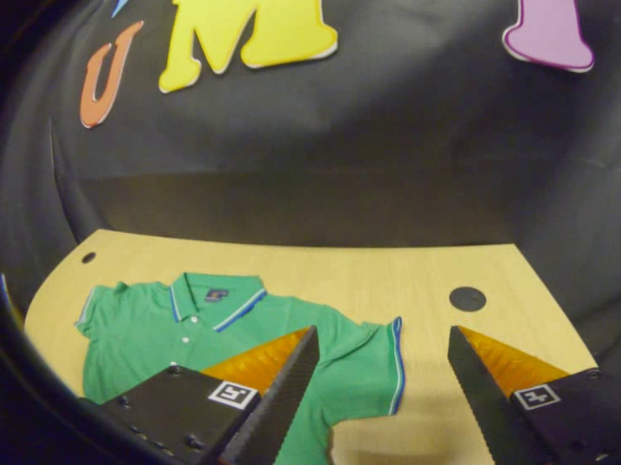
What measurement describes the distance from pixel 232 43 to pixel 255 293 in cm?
42.2

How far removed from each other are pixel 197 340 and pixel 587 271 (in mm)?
642

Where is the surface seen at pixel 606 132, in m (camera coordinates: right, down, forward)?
(0.413, -0.163, 0.177)

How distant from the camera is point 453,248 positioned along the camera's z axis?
43.1 cm

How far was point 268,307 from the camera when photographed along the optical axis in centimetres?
36.5

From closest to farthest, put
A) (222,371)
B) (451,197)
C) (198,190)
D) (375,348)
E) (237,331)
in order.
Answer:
(222,371)
(375,348)
(237,331)
(451,197)
(198,190)

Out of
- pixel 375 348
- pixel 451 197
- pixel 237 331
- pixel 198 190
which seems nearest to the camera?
pixel 375 348

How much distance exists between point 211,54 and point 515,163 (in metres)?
0.50

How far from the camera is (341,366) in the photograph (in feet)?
0.88

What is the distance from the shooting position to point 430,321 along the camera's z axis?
0.995ft

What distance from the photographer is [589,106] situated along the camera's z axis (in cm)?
17.3

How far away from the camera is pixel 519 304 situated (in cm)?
28.3

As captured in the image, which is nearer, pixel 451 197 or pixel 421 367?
pixel 421 367

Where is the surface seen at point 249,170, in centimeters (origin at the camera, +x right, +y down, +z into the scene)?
(-9.9, -10.6, 40.4)

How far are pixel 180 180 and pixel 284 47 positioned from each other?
1.021 ft

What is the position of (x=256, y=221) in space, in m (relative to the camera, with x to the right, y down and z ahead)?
(-0.099, -0.021, 0.479)

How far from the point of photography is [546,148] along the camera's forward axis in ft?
0.83

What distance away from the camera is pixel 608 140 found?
7.12 inches

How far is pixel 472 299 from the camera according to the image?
0.32 meters

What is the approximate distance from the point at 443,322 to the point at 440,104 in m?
0.32

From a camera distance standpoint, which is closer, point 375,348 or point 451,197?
point 375,348

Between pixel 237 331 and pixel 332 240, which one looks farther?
pixel 332 240

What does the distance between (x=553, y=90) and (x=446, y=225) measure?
30.6 centimetres
